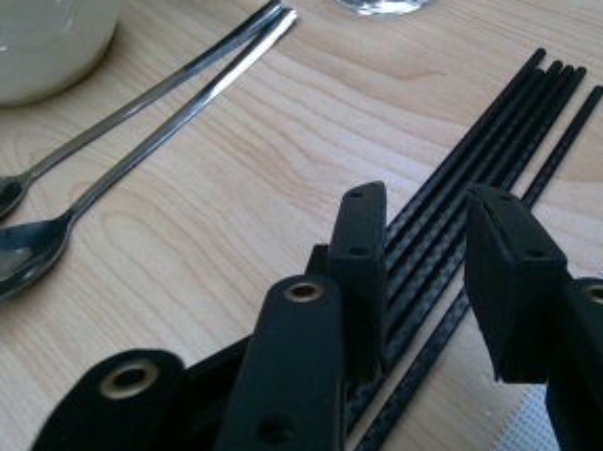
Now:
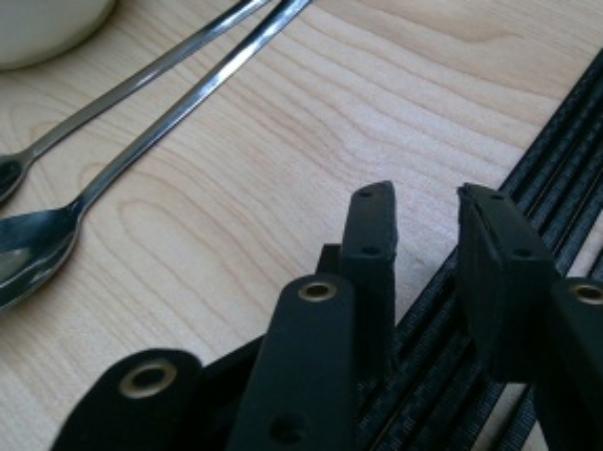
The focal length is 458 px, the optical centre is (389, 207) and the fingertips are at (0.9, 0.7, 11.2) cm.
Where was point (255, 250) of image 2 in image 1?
[213, 251]
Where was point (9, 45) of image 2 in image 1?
[16, 85]
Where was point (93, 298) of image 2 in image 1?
[77, 291]
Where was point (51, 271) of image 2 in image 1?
[42, 269]
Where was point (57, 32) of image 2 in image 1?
[57, 74]
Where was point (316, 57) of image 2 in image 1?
[272, 93]
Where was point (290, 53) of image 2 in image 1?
[252, 90]
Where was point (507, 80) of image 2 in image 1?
[429, 111]
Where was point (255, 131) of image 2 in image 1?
[217, 155]
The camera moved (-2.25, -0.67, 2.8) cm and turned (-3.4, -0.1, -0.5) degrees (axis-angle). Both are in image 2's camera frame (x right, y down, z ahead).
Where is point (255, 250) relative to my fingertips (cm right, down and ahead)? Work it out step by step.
In image 1: (213, 251)
Lens distortion: small
With the camera's turn undone = (213, 251) rotated by (3.4, 0.1, 0.5) degrees = (214, 222)
Disparity in x = 214 − 255 = -41 px
Pixels from centre = 214 − 389 = -175 px
Depth = (focal length × move right − pixels from centre × move ahead) / disparity = (458 × (-2.25) − (-175) × 2.8) / (-41) = (-1030.5 − (-490)) / (-41) = -540.5 / (-41) = 13.2 cm
Right of the camera = (x − centre x) × depth / focal length = (255 − 389) × 13.2 / 458 = -3.9 cm
Down from the camera = (y − centre y) × depth / focal length = (250 − 207) × 13.2 / 458 = 1.2 cm
Offset = (right, down, depth) − fingertips = (-3.9, 1.2, 13.2) − (0.9, 0.7, 11.2) = (-4.8, 0.5, 2.0) cm
Between the fingers? no
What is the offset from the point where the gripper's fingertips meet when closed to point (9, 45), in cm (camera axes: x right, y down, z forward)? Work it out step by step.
In image 1: (16, 85)
Lens distortion: small
With the camera's turn undone = (16, 85) rotated by (3.4, 0.1, 0.5) degrees = (12, 52)
Disparity in y = 52 − 45 = 7 px, too small to triangulate
Depth by eye ≈ 14.9 cm
Right of the camera ≈ -12.5 cm
Down from the camera ≈ -5.4 cm
Offset = (right, down, depth) − fingertips = (-12.5, -5.4, 14.9) − (0.9, 0.7, 11.2) = (-13.4, -6.1, 3.7) cm
Between the fingers? no
